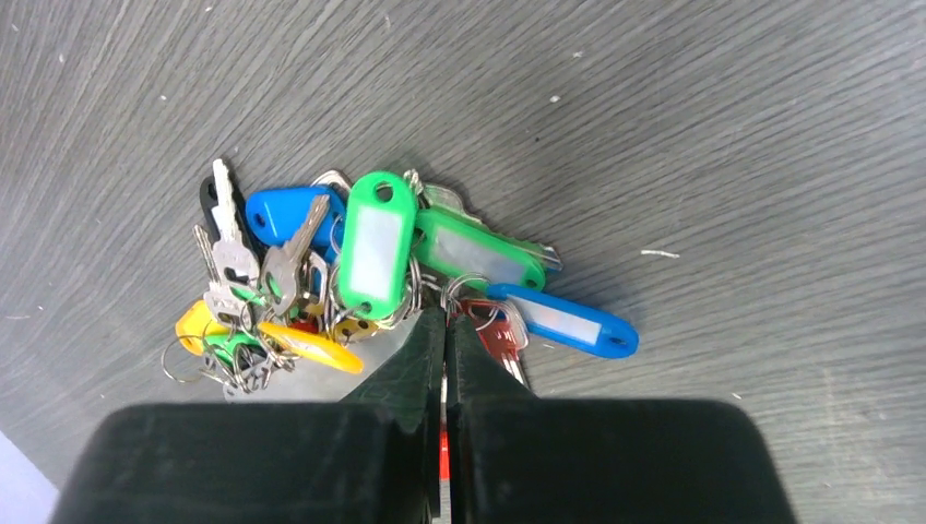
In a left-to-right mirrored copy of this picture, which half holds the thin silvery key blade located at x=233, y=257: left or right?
right
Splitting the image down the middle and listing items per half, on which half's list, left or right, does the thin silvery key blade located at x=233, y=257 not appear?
right
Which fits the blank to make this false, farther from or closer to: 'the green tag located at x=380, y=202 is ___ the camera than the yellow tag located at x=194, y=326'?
farther from
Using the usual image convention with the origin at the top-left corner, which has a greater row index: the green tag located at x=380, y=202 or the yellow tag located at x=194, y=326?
the yellow tag
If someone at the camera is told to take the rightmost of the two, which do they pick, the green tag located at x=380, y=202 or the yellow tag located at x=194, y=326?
the green tag
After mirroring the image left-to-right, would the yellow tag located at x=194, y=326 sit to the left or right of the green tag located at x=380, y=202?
right
